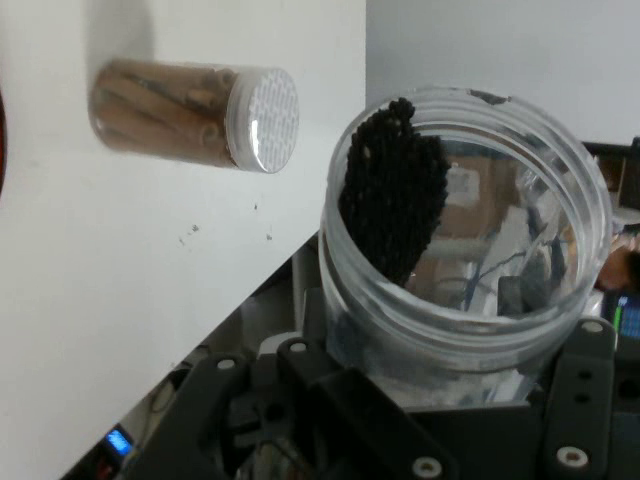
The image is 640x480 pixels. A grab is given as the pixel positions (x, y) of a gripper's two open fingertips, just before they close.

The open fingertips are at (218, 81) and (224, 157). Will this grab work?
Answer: No

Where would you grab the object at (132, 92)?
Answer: [[231, 186], [237, 48]]

